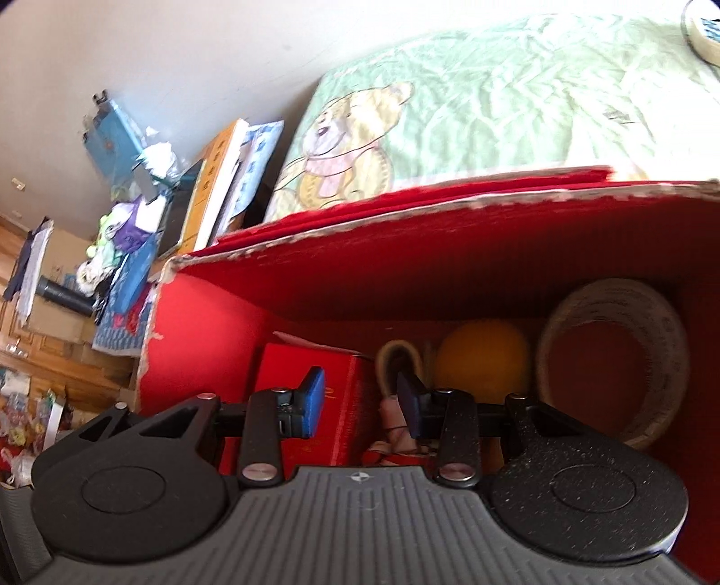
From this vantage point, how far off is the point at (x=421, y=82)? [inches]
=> 13.3 in
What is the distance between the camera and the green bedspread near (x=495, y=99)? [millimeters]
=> 275 mm
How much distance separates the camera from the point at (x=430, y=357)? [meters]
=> 0.185 m
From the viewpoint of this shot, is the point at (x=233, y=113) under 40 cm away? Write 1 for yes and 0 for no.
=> 0
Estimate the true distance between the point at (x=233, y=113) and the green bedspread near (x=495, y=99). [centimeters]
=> 51.0 cm
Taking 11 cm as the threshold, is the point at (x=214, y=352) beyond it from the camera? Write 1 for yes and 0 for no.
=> 1
